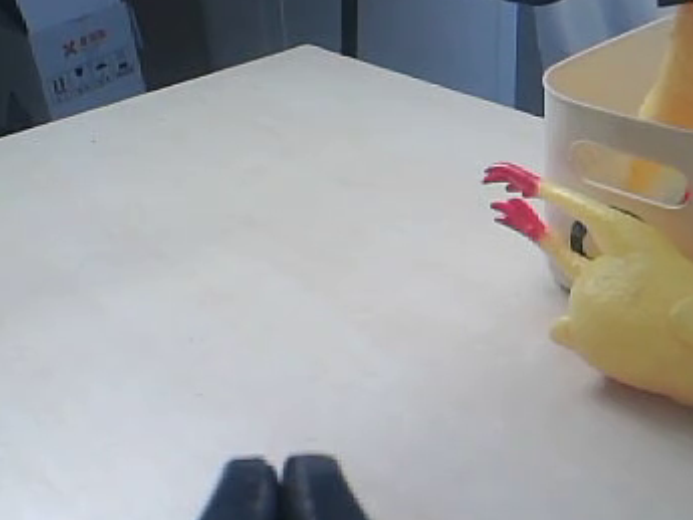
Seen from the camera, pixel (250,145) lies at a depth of 95.3 cm.
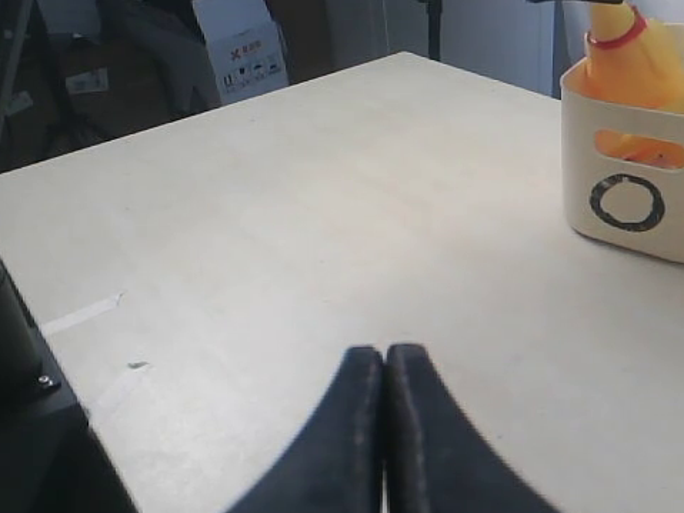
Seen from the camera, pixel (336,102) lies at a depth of 102.1 cm.
